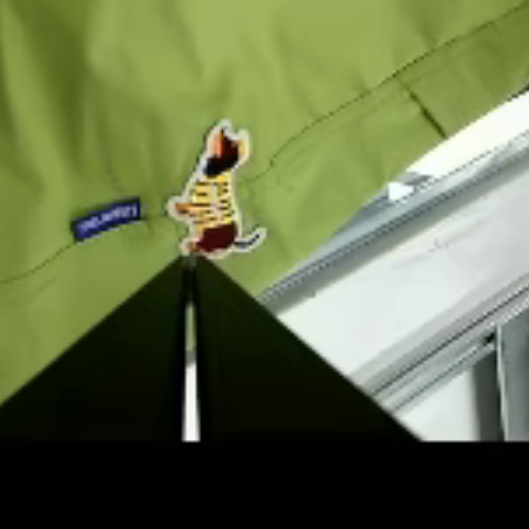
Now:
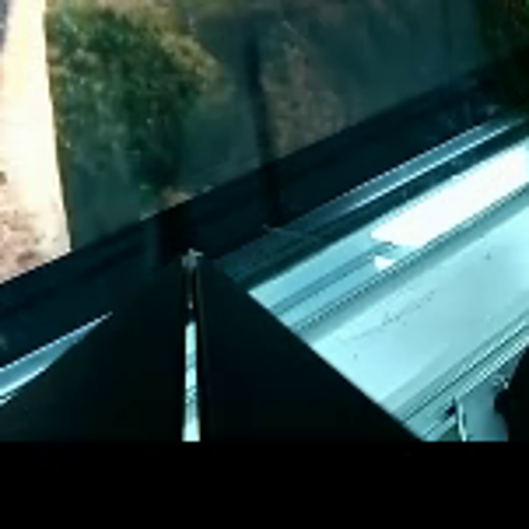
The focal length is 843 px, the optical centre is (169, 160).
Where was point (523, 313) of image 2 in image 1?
out of view
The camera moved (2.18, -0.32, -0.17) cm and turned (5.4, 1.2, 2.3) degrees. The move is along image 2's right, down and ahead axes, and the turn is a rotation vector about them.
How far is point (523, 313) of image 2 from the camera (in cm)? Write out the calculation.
Same point in image 1: out of view, so can't triangulate
Depth by eye ≈ 57.2 cm
